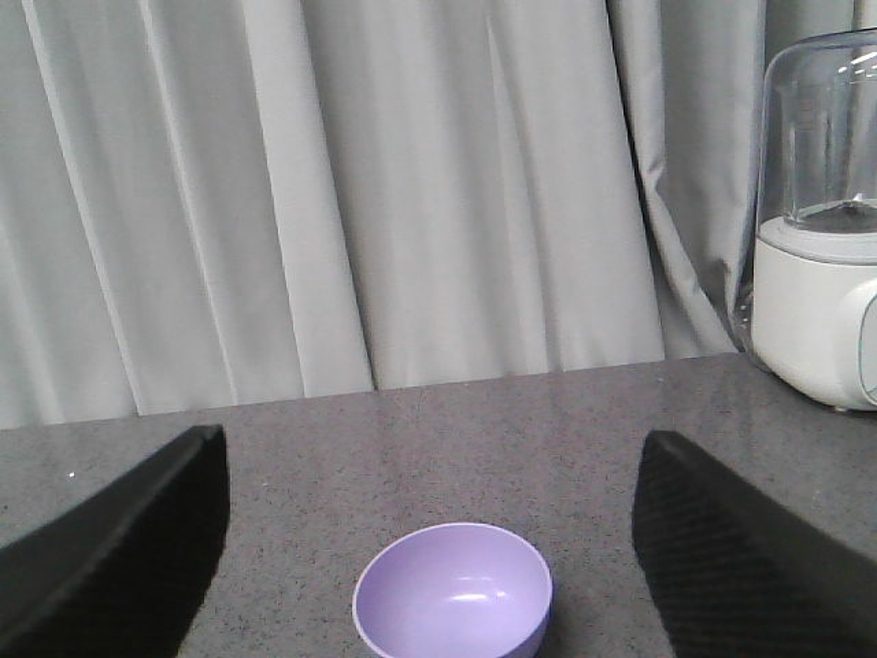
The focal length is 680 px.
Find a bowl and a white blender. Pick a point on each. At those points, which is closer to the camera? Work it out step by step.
Bowl: at (461, 590), depth ≈ 50.9 cm
White blender: at (814, 280), depth ≈ 66.8 cm
Comparison: 50.9 < 66.8
Closer to the camera: bowl
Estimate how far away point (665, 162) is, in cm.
80.0
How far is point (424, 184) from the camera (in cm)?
84.1
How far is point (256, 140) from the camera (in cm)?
83.1
